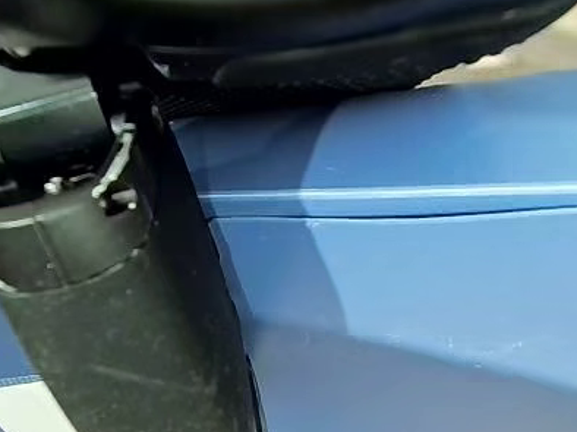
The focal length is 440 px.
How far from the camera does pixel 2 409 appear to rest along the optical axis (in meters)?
0.102

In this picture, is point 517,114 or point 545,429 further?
point 545,429

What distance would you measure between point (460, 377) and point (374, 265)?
45mm

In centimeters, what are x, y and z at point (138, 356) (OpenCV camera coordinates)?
(-2.2, 2.0, 6.0)

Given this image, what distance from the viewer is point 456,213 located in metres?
0.083

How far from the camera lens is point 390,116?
0.091 metres

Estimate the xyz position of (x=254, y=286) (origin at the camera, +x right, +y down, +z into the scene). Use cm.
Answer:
(-0.7, 1.4, 8.8)

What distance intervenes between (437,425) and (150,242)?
105 millimetres

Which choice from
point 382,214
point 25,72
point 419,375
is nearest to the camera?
point 25,72

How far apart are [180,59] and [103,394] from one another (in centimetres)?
4.9

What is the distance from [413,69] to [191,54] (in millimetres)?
36

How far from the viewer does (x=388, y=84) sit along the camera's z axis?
8.1cm

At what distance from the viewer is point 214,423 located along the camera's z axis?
0.229 ft

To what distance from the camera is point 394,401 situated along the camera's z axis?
4.53 inches

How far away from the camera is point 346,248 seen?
0.085 metres

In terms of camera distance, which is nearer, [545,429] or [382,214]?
[382,214]

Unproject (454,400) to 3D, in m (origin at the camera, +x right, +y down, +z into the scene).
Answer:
(0.042, 0.047, 0.117)

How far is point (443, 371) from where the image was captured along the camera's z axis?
4.31 inches

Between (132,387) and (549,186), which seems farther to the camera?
(549,186)

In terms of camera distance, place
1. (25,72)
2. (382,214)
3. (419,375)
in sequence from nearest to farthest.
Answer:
(25,72)
(382,214)
(419,375)

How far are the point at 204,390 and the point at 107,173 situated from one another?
0.037 metres

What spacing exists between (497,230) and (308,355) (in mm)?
47

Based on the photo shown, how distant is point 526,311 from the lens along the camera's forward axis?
0.328 feet
